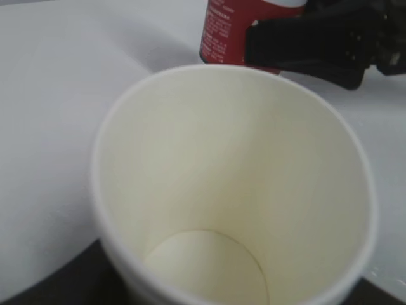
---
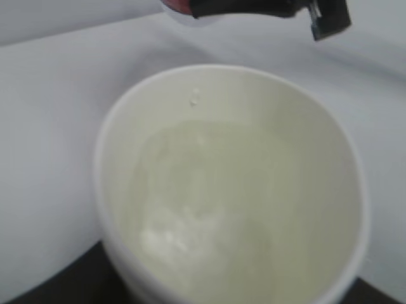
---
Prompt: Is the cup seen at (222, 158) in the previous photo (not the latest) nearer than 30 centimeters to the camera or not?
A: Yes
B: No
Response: A

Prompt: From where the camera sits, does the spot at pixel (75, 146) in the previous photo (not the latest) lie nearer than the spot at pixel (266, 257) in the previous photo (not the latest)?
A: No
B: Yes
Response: A

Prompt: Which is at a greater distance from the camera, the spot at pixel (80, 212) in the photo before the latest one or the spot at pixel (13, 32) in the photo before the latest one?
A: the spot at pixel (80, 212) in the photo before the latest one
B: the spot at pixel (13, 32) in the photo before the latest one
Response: B

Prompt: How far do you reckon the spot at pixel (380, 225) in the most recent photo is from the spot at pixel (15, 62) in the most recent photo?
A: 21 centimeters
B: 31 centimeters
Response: B

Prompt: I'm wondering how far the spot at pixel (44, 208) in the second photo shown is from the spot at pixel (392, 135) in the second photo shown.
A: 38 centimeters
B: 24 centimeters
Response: B

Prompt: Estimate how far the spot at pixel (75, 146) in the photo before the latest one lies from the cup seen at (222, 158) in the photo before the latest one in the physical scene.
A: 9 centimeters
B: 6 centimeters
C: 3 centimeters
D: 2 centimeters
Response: A

